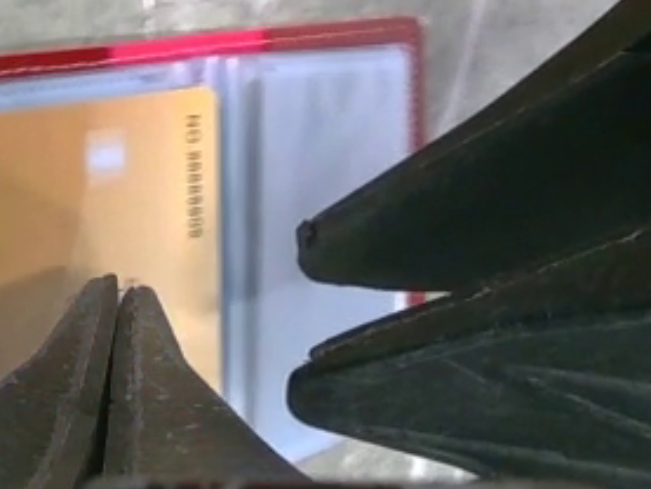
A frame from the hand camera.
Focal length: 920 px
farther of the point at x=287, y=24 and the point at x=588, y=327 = the point at x=287, y=24
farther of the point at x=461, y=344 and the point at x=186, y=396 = the point at x=461, y=344
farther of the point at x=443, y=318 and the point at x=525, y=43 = the point at x=525, y=43
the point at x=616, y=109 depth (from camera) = 16.2 centimetres
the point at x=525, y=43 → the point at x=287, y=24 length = 10.5 centimetres
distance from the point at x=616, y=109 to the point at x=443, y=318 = 4.9 centimetres
